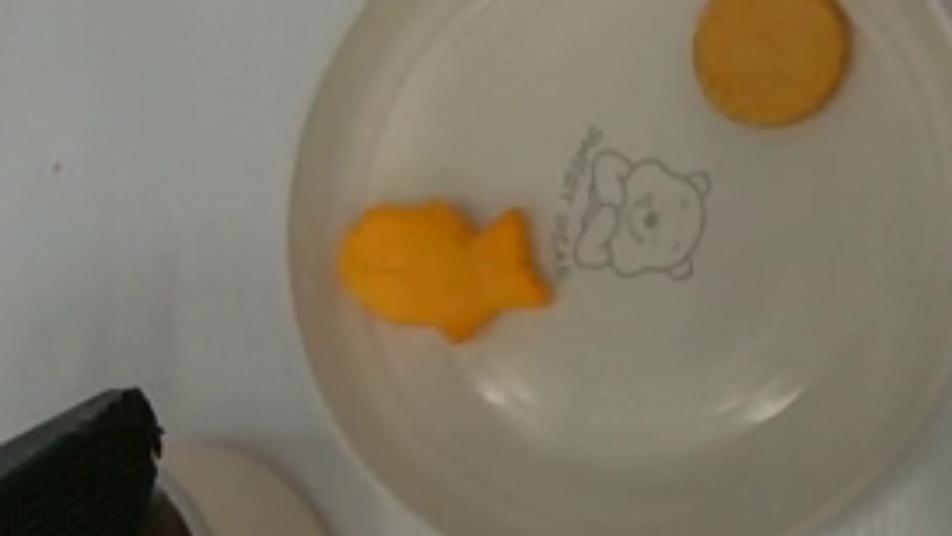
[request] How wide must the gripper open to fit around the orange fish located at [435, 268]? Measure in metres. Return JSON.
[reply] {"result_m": 0.038}
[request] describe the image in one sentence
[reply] A cream plate with a bear drawing holds an orange fish-shaped piece and a round orange piece, on a white surface with a dark gripper tip at the lower left.
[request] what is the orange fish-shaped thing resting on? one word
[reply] Plate
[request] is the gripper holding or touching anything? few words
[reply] Nothing that can be seen
